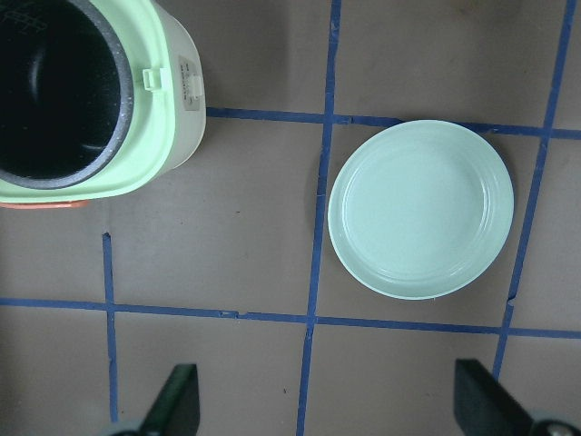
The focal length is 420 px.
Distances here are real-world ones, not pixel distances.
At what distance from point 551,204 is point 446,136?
15.5 centimetres

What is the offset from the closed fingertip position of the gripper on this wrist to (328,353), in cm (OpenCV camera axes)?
(3.0, 11.5, 37.0)

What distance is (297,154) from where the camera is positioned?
0.469m

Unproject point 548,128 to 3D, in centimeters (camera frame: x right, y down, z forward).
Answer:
(27.7, -9.5, 45.8)

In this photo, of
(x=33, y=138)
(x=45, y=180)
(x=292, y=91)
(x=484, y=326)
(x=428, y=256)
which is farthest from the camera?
(x=484, y=326)

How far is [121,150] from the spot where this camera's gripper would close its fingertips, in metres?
0.226

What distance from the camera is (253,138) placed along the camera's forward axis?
464mm

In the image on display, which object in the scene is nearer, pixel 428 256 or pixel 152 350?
pixel 428 256

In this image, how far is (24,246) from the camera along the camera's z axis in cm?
49.8

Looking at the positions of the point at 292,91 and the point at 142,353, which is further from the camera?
the point at 142,353

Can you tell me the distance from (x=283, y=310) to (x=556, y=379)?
0.363 meters

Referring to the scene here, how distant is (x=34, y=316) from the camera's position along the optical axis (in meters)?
0.522

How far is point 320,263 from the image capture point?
50.0 cm

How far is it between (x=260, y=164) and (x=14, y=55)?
244mm

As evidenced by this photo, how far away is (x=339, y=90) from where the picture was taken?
451 millimetres

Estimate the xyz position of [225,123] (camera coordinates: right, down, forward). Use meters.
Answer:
(-0.077, -0.100, 0.461)

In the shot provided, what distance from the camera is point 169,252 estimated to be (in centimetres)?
49.9

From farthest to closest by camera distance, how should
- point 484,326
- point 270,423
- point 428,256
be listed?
point 270,423 → point 484,326 → point 428,256

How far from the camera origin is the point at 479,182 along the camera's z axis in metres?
0.462

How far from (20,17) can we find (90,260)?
0.276 metres

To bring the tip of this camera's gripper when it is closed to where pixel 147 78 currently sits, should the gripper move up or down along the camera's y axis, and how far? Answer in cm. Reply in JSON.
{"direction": "up", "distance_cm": 15.4}

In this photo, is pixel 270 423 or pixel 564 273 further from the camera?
pixel 270 423

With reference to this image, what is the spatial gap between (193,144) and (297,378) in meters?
0.326

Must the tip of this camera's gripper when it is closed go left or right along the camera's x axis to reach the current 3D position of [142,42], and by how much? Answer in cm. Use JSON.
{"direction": "left", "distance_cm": 11.7}

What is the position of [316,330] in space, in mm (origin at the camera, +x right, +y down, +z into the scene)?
(25, 143, 522)

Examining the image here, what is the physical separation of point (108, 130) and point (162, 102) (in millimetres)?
118

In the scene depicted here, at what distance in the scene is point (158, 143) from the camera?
0.303 m
